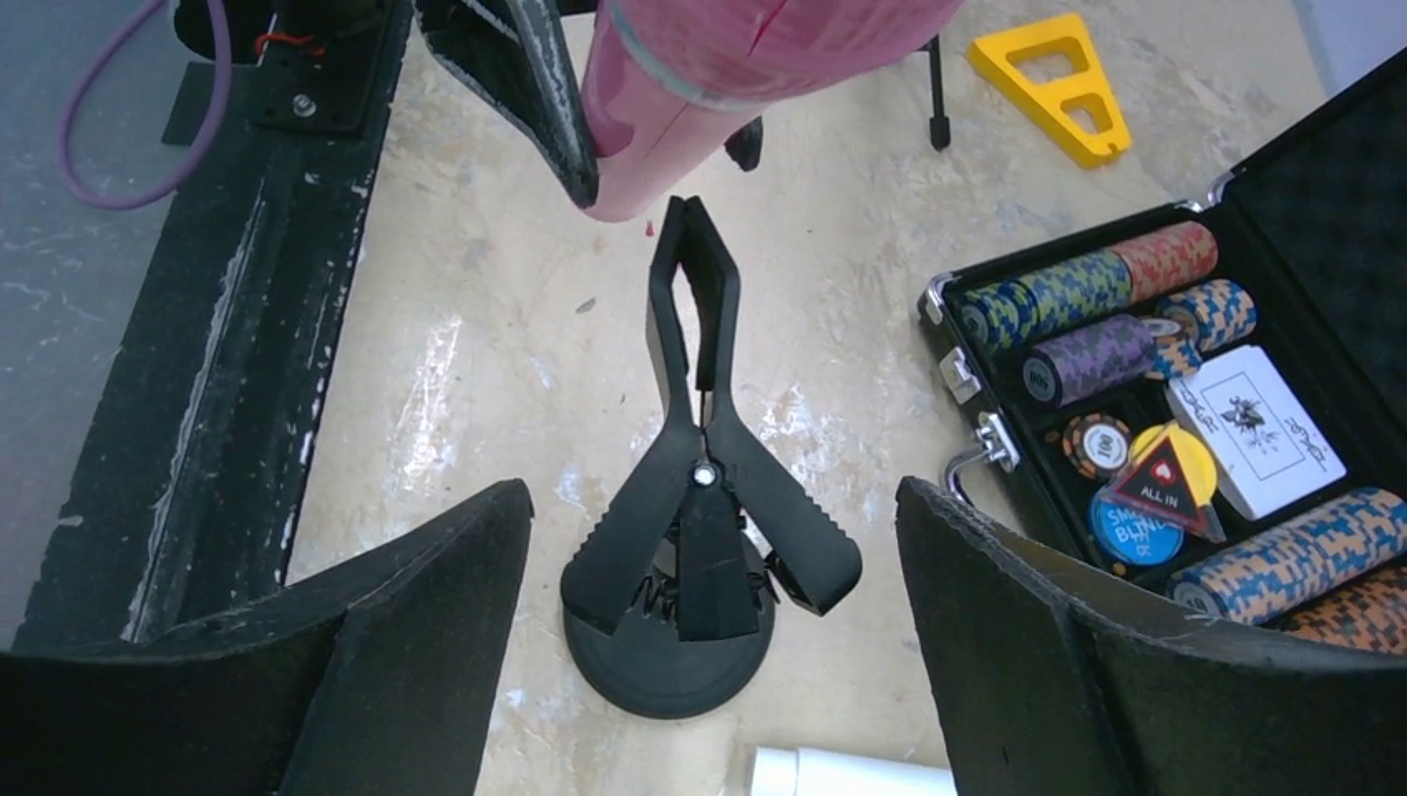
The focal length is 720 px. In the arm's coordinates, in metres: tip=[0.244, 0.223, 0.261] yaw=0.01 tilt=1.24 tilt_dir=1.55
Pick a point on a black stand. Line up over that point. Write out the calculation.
Black stand: pixel (696, 587)
Where the gripper would land: (707, 535)
Gap right in the image ≈ -0.003 m
Gap up in the image ≈ -0.015 m
Image right, in the arm's axes = (cos(yaw), sin(yaw)) = (cos(0.01), sin(0.01)) = (1.000, 0.010)
Image up, in the arm's axes = (-sin(yaw), cos(yaw)) = (-0.010, 1.000)
Move = gap right * image right + gap up * image up = -0.003 * (1.000, 0.010) + (-0.015) * (-0.010, 1.000) = (-0.003, -0.015) m
New position = tip + move = (0.244, 0.223) + (-0.003, -0.015) = (0.241, 0.208) m
Length of the move = sqrt((-0.003)^2 + (-0.015)^2) = 0.015 m
Already lined up (within 0.02 m)? 0.015 < 0.02, so yes
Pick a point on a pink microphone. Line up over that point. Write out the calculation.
Pink microphone: pixel (696, 62)
Where the gripper would land: (707, 535)
Gap right in the image ≈ -0.009 m
Gap up in the image ≈ 0.038 m
Image right, in the arm's axes = (cos(yaw), sin(yaw)) = (cos(0.01), sin(0.01)) = (1.000, 0.010)
Image up, in the arm's axes = (-sin(yaw), cos(yaw)) = (-0.010, 1.000)
Move = gap right * image right + gap up * image up = -0.009 * (1.000, 0.010) + 0.038 * (-0.010, 1.000) = (-0.009, 0.038) m
New position = tip + move = (0.244, 0.223) + (-0.009, 0.038) = (0.235, 0.261) m
Length of the move = sqrt((-0.009)^2 + 0.038^2) = 0.039 m
Already lined up (within 0.02 m)? 0.039 >= 0.02, so no
